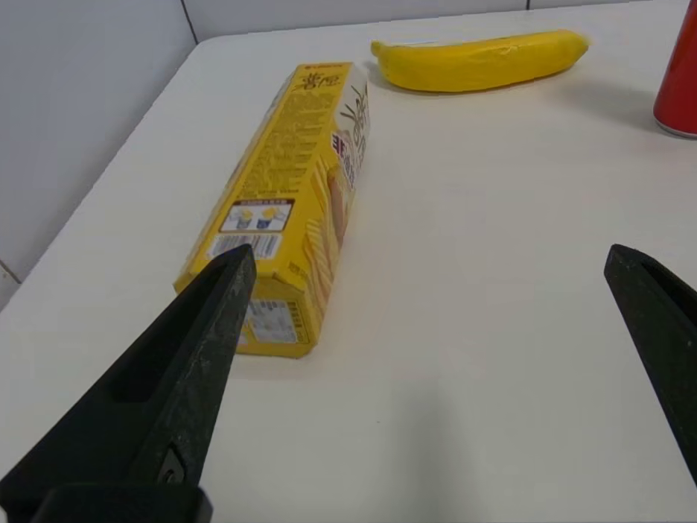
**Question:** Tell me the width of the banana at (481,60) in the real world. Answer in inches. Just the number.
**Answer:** 1.6

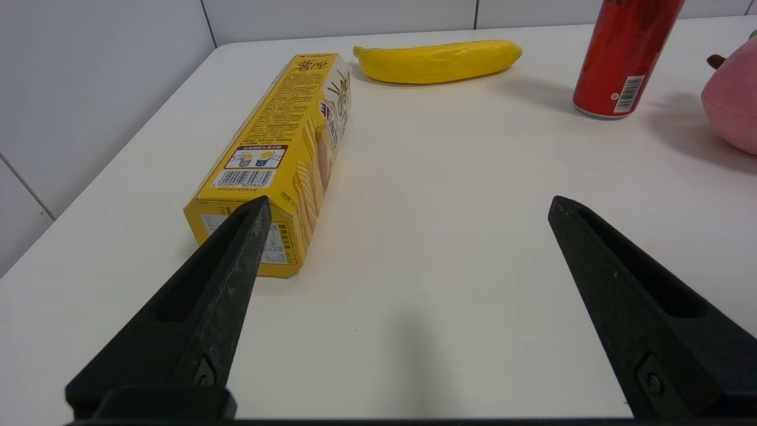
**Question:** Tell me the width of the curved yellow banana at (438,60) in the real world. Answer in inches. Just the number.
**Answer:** 1.6

